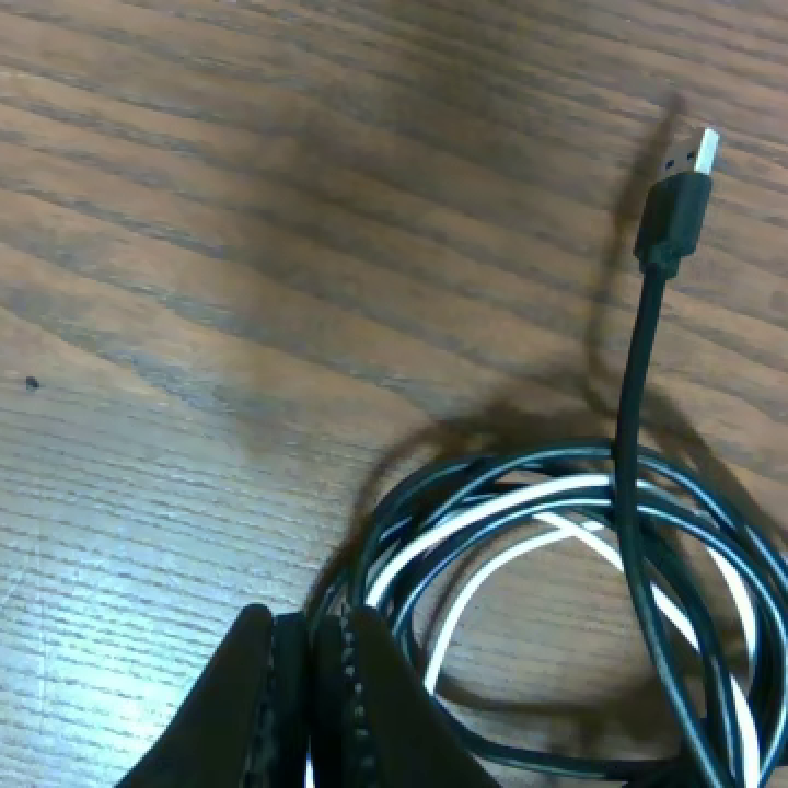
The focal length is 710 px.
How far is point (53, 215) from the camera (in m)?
0.17
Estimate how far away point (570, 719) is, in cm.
18.7
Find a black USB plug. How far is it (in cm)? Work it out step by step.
Pixel: (679, 195)
Edge pixels: (648, 193), (705, 207)
Apparent span = √((705 - 648)² + (207 - 193)²) = 59 px
Actual span ≈ 1.3 cm
Distance from the camera = focal length · actual span / apparent span = 710 · 1.3 / 59 = 15.6 cm
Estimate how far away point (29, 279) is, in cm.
17.5
